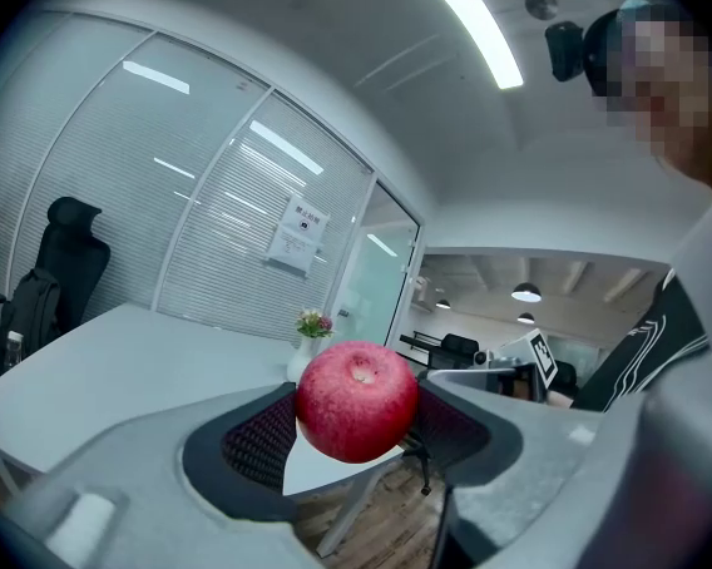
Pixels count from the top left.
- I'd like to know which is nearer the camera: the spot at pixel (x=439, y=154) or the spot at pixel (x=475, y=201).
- The spot at pixel (x=475, y=201).
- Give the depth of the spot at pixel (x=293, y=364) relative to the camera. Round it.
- 0.7 meters.
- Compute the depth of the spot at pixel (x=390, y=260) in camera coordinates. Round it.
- 2.1 meters.
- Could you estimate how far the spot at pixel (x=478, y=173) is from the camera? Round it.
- 2.1 meters.
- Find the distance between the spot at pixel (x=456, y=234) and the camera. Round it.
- 2.1 meters.
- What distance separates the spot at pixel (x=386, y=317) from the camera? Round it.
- 2.1 meters.
